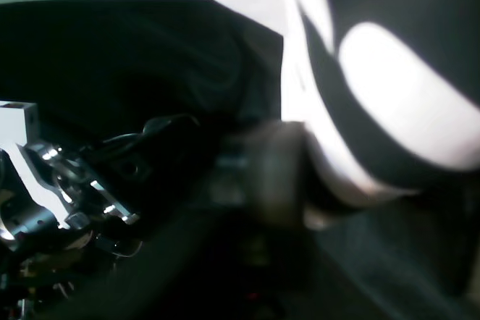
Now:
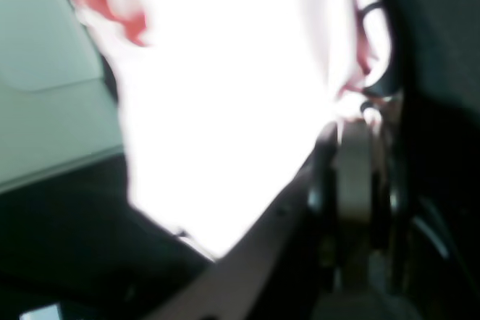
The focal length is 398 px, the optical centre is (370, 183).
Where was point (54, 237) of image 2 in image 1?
[101, 86]
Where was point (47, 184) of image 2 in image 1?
[105, 18]
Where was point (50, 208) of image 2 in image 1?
[103, 50]
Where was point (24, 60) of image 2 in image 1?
out of view
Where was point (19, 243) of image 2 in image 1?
[60, 81]
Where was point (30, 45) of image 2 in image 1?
out of view
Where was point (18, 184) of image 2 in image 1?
[71, 7]
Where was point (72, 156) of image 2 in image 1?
out of view
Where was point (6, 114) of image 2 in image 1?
out of view
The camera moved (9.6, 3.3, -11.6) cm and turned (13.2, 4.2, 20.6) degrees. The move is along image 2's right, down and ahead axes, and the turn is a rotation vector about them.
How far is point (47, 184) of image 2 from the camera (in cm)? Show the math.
In image 1: (105, 18)
Lens distortion: small
Without the rotation = (105, 18) rotated by (-13.2, -4.2, -20.6) degrees = (46, 217)
Shift in y = 217 − 184 = 33 px
Pixels from centre = 217 − 183 = 34 px
Depth = (focal length × move down − pixels from centre × move ahead) ÷ shift = (398 × 3.3 − 34 × (-11.6)) ÷ 33 = (1313.4 − (-394.4)) ÷ 33 = 1707.8 ÷ 33 = 51.8 cm
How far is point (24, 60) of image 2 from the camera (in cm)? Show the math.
In image 1: out of view, so can't triangulate
Estimated depth ≈ 53.0 cm
